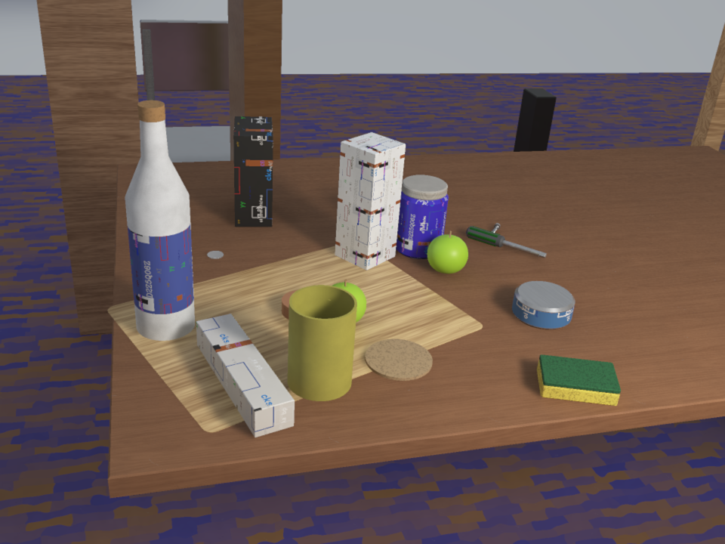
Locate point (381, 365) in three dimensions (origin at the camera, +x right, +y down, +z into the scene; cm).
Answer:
(2.4, 11.8, 99.0)

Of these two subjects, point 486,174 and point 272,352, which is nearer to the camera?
point 272,352

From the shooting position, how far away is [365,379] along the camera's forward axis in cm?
96.9

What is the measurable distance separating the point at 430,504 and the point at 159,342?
115.9 centimetres

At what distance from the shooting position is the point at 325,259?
1238 mm

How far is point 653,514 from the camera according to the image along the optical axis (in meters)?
1.98

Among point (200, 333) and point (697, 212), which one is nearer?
point (200, 333)

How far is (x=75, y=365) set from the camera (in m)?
2.37

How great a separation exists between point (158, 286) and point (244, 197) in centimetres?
35.6

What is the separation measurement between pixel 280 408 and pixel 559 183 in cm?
94.2

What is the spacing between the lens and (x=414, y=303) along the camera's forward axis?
3.730ft

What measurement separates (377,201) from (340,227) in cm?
8.4

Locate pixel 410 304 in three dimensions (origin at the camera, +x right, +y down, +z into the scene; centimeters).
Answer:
(6.9, 4.7, 113.3)

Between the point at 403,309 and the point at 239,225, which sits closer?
the point at 403,309

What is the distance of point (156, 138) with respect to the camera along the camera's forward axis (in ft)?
2.98

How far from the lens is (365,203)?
1.17m

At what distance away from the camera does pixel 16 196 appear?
11.150ft

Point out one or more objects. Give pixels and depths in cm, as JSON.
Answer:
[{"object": "mug", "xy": [321, 342], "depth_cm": 88.5}, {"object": "jar", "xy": [421, 214], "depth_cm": 121.6}]
